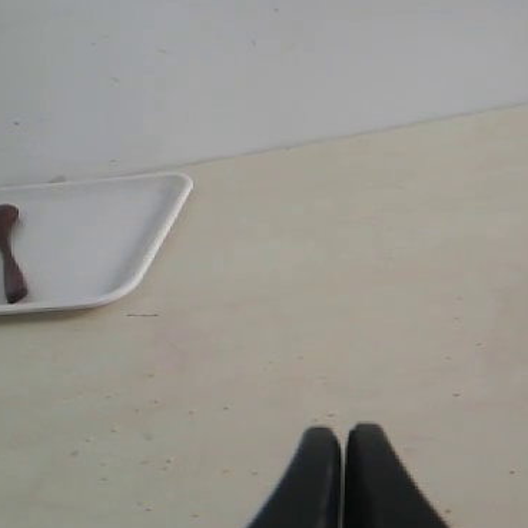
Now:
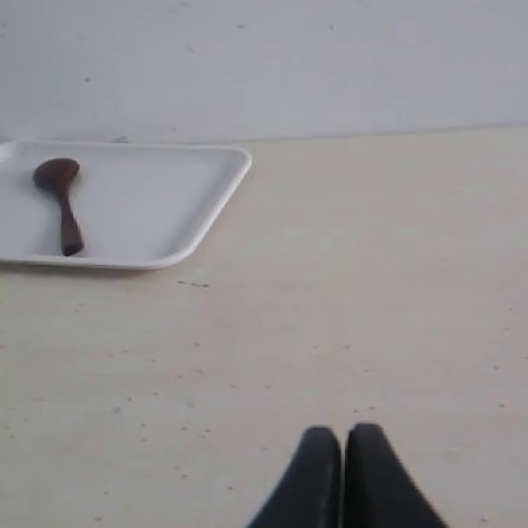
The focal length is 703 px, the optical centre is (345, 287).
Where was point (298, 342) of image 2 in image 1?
[252, 359]
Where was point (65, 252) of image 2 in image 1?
[9, 300]
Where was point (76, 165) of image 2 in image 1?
[15, 210]
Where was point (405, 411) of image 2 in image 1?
[364, 413]
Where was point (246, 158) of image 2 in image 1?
[186, 181]
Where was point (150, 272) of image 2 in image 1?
[99, 309]
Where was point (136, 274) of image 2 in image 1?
[84, 312]
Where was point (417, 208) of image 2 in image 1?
[359, 210]
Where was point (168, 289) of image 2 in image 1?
[117, 324]
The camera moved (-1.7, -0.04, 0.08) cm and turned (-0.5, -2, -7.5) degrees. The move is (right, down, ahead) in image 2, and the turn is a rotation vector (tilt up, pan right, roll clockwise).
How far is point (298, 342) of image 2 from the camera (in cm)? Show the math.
Match in image 1: (252, 359)
Lens distortion: small
Without the rotation = (252, 359) rotated by (0.5, 2, 7.5) degrees = (269, 341)
Disparity in x = 269 - 298 = -29 px
Pixels from centre = 269 - 345 = -76 px
Depth = (focal length * move right - pixels from centre * move ahead) / disparity = (703 * (-1.7) - (-76) * 0.08) / (-29) = (-1195.1 - (-6.08)) / (-29) = -1189.02 / (-29) = 41.0 cm
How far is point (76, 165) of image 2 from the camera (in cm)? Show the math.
Match in image 1: (15, 210)
Lens distortion: small
Without the rotation = (15, 210) rotated by (0.5, 2, 7.5) degrees = (57, 165)
Disparity in x = 57 - 76 = -19 px
Pixels from centre = 57 - 345 = -288 px
Depth = (focal length * move right - pixels from centre * move ahead) / disparity = (703 * (-1.7) - (-288) * 0.08) / (-19) = (-1195.1 - (-23.04)) / (-19) = -1172.06 / (-19) = 61.7 cm
